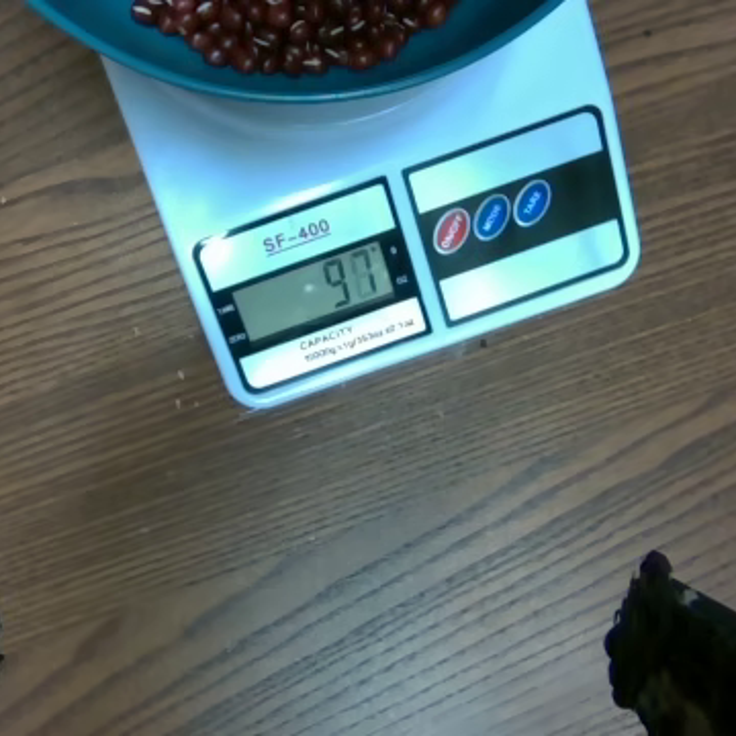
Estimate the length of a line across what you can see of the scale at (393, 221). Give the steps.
Real size ≈ 15.1 cm
Edges: (170, 238), (614, 117)
Apparent size = sqrt((614 - 170)^2 + (238 - 117)^2) = 460 px
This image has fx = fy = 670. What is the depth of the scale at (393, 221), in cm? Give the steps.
Depth = focal length * real size / apparent size = 670 * 15.1 / 460 = 22.0 cm
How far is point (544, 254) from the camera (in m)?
0.228
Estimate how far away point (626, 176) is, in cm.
22.3
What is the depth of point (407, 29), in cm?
18.9
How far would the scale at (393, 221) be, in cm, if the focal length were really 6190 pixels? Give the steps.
Depth = focal length * real size / apparent size = 6190 * 15.1 / 460 = 203.2 cm
